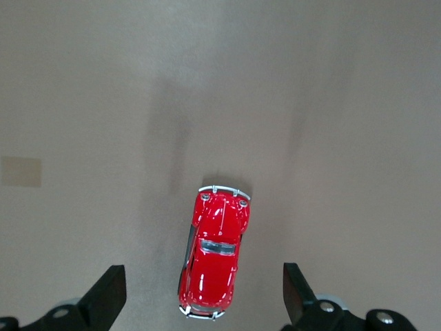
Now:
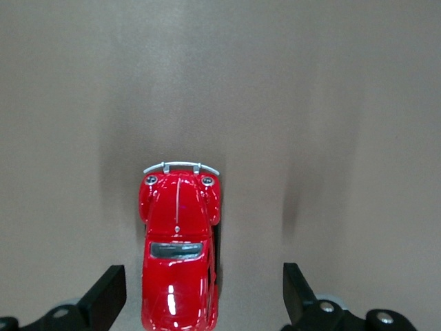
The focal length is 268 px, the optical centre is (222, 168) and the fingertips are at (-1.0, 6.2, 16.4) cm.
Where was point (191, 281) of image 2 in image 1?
[225, 270]
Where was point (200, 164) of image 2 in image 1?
[238, 190]
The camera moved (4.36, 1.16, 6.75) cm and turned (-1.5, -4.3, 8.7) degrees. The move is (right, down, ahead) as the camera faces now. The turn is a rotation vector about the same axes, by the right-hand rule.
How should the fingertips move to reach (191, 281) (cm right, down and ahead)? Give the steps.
Same point in image 1: (225, 270)
Lens distortion: small
Corrected for the turn = (225, 270) rotated by (1.5, 4.3, -8.7) degrees = (260, 259)
Disparity in x = 260 - 191 = 69 px
Pixels from centre = 260 - 222 = 38 px
Depth = (focal length × move right - pixels from centre × move ahead) / disparity = (268 × 4.36 - 38 × 6.75) / 69 = (1168.48 - 256.5) / 69 = 911.98 / 69 = 13.2 cm
Right of the camera = (x - centre x) × depth / focal length = (191 - 222) × 13.2 / 268 = -1.5 cm
Down from the camera = (y - centre y) × depth / focal length = (281 - 168) × 13.2 / 268 = 5.6 cm
From the fingertips = (right, down, depth) - fingertips = (-1.5, 5.6, 13.2) - (-1.0, 6.2, 16.4) = (-0.5, -0.6, -3.2) cm
Between the fingers? maybe
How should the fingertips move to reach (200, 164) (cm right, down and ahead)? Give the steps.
Same point in image 1: (238, 190)
Lens distortion: small
Corrected for the turn = (238, 190) rotated by (1.5, 4.3, -8.7) degrees = (261, 179)
Disparity in x = 261 - 200 = 61 px
Pixels from centre = 261 - 222 = 39 px
Depth = (focal length × move right - pixels from centre × move ahead) / disparity = (268 × 4.36 - 39 × 6.75) / 61 = (1168.48 - 263.25) / 61 = 905.23 / 61 = 14.8 cm
Right of the camera = (x - centre x) × depth / focal length = (200 - 222) × 14.8 / 268 = -1.2 cm
Down from the camera = (y - centre y) × depth / focal length = (164 - 168) × 14.8 / 268 = -0.2 cm
From the fingertips = (right, down, depth) - fingertips = (-1.2, -0.2, 14.8) - (-1.0, 6.2, 16.4) = (-0.2, -6.4, -1.6) cm
Between the fingers? no
